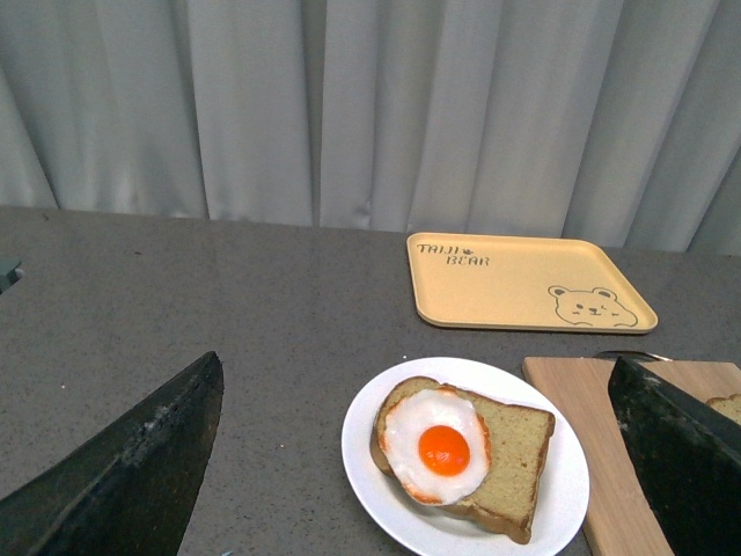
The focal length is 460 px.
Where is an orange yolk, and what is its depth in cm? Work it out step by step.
Pixel: (444, 446)
Opposite edges: (425, 431), (463, 470)
Apparent span = sqrt((463 - 425)**2 + (470 - 431)**2) = 54 px
Actual span ~ 3.9 cm
Distance = focal length * actual span / apparent span = 460 * 3.9 / 54 = 33.2 cm
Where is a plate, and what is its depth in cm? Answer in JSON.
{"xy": [425, 529], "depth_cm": 32.7}
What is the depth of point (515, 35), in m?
0.598
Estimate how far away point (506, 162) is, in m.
0.695
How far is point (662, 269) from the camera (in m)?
0.722
